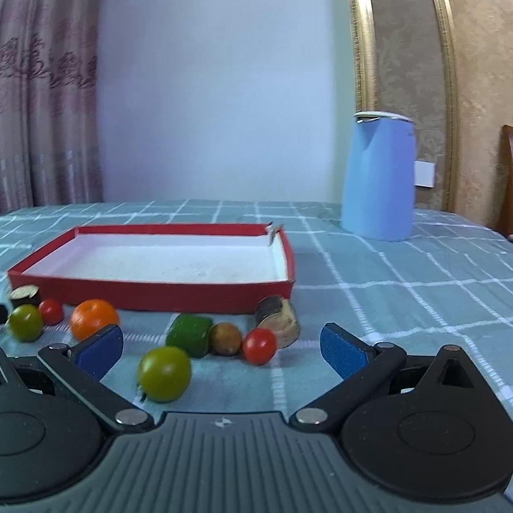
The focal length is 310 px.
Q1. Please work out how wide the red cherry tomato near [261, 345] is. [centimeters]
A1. Approx. 2.5cm.

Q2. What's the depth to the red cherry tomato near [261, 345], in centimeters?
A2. Approx. 21.1cm.

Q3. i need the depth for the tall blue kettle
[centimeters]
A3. Approx. 48.0cm.

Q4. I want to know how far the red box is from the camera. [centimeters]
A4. Approx. 38.7cm.

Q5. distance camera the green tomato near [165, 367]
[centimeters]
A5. Approx. 16.9cm.

